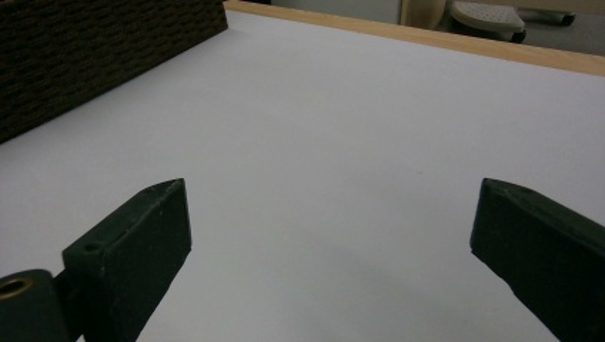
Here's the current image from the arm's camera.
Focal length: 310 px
Question: Give a pixel on a wicker basket, and its distance along the optical axis in mm.
Answer: (86,50), 373 mm

